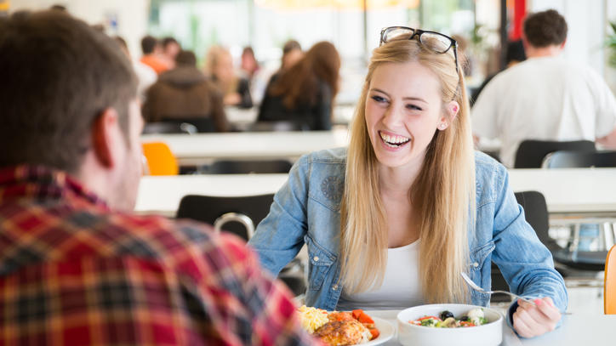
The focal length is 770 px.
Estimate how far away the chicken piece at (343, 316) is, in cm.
146.3
